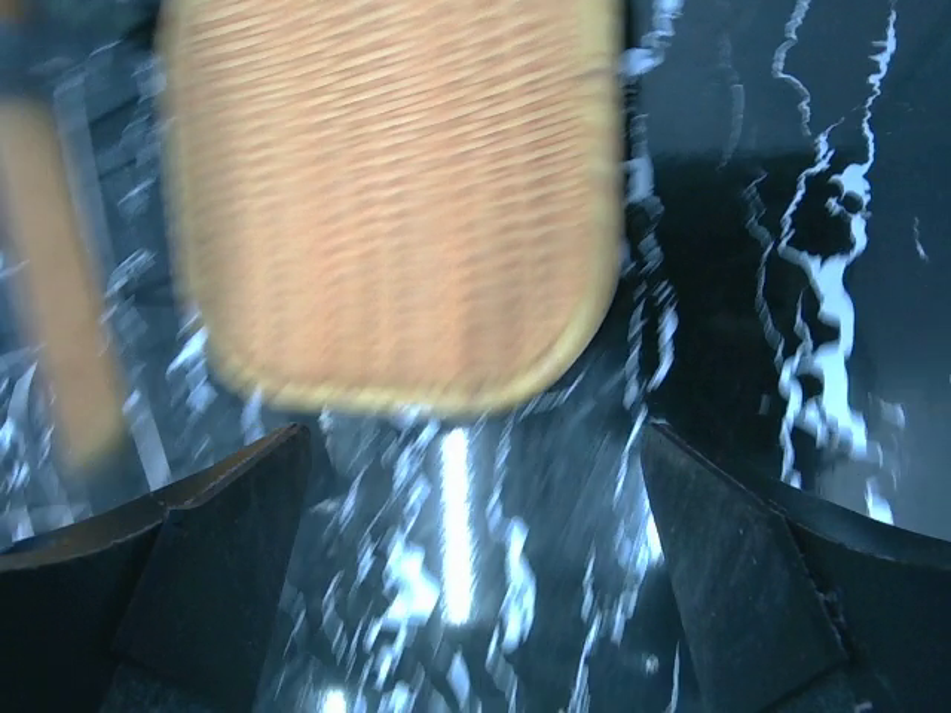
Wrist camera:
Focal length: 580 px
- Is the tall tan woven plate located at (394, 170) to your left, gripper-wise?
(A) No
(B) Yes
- B
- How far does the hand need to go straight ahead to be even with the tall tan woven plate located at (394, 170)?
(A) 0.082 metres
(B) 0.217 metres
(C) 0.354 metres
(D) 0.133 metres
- D
